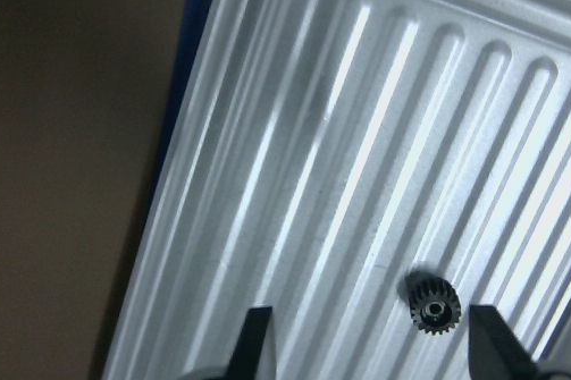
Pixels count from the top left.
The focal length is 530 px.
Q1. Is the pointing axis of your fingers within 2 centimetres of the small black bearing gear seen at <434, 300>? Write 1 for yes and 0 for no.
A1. 0

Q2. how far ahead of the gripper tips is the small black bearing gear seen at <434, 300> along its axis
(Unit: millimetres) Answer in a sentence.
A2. The remaining forward travel before the fingers are even with the small black bearing gear seen at <434, 300> is 62 millimetres.

